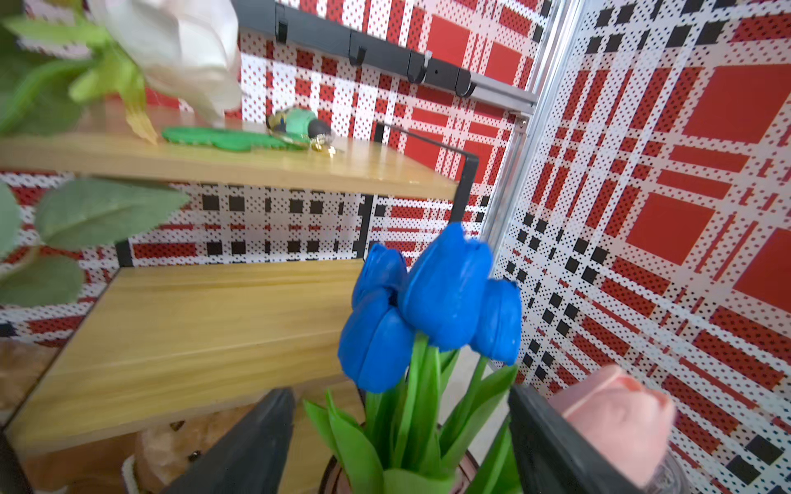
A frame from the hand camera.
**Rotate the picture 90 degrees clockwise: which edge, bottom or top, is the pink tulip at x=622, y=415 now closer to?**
Bottom

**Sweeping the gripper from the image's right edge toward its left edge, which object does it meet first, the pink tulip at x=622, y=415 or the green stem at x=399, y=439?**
The pink tulip

